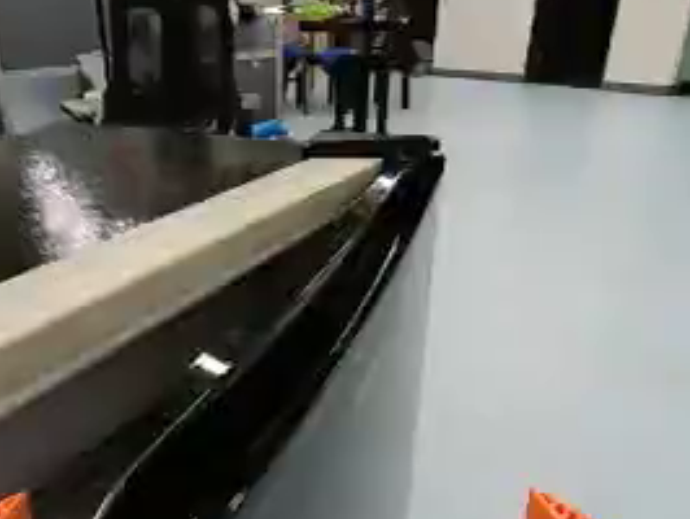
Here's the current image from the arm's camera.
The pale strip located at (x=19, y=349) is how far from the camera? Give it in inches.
8.3 in
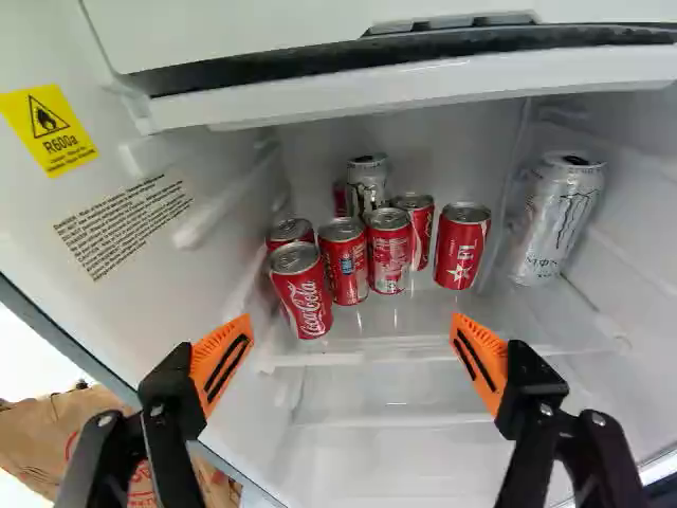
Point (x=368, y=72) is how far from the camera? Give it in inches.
5.2 in
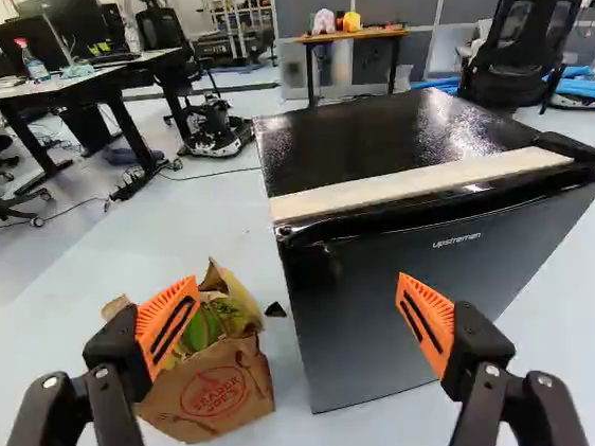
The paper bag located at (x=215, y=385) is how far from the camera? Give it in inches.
26.3 in
